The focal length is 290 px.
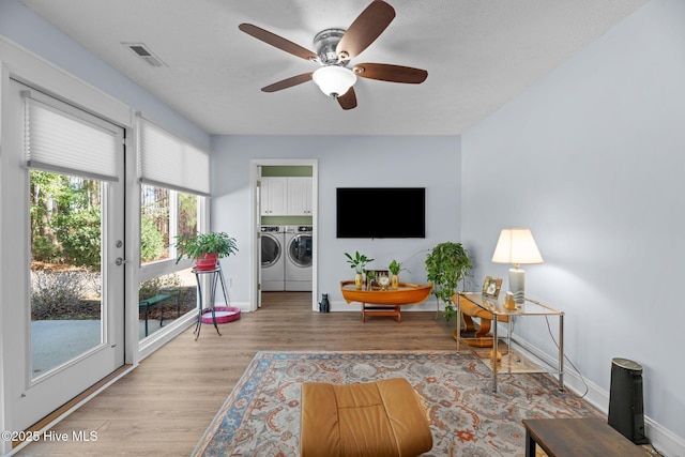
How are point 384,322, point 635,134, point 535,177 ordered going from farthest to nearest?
point 384,322
point 535,177
point 635,134

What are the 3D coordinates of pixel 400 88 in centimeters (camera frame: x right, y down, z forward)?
(54, -131, 274)

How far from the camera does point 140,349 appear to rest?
2717mm

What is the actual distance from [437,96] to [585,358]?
253cm

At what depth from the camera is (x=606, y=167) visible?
1.97 metres

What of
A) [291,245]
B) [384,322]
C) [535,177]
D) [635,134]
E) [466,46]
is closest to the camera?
[635,134]

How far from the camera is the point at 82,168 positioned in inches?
84.0

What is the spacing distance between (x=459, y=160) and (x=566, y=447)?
369 centimetres

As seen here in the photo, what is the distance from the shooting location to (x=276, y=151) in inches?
165

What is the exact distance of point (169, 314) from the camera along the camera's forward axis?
335 centimetres

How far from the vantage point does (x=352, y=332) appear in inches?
134

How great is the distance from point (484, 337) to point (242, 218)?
132 inches

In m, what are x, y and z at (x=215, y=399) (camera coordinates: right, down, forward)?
(-0.91, 1.22, 2.10)

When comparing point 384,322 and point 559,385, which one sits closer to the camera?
point 559,385

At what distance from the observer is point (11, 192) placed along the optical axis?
1.66m

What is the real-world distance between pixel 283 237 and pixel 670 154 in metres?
4.73

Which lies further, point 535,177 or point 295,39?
point 535,177

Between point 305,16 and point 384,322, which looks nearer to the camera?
point 305,16

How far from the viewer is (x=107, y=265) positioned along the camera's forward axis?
240cm

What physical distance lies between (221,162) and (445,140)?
323 centimetres

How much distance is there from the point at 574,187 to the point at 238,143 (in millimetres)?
3888

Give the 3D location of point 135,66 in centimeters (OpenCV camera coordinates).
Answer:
(-168, -131, 238)

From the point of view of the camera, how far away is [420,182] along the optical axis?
13.9 ft
